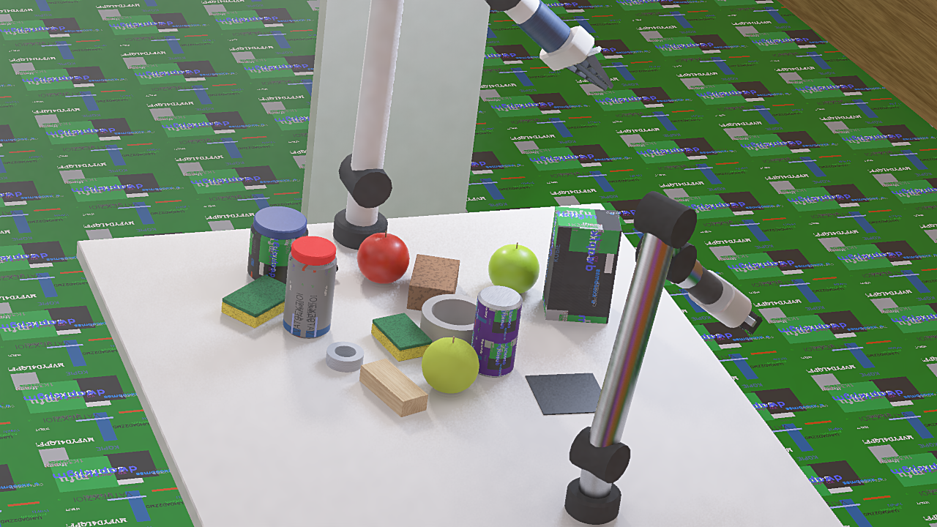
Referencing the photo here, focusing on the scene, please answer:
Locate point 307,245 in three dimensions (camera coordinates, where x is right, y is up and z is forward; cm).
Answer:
(-23.5, 2.6, 420.8)

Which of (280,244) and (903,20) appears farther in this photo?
(903,20)

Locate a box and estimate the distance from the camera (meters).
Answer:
[432,279], 4.358 meters

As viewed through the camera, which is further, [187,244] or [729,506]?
[187,244]

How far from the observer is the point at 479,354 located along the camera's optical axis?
13.775 ft

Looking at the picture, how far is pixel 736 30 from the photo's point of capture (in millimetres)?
7573

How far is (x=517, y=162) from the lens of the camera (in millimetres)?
6782

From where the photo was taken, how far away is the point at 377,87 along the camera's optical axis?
14.359 ft

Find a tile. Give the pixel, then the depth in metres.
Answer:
(565, 393), 4.193 metres

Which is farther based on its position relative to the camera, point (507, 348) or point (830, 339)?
point (830, 339)

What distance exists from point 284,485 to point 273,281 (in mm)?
507

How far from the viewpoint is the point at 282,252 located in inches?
170.69

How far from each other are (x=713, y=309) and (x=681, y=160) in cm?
293.6

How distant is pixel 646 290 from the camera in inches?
149.12

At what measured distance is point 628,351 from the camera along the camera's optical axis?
3819 millimetres

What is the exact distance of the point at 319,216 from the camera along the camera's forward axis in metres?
6.132

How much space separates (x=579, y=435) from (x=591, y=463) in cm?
4.3

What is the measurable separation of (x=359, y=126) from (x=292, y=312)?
0.352 metres

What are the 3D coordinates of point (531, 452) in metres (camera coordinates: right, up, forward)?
(0.088, -0.266, 4.050)
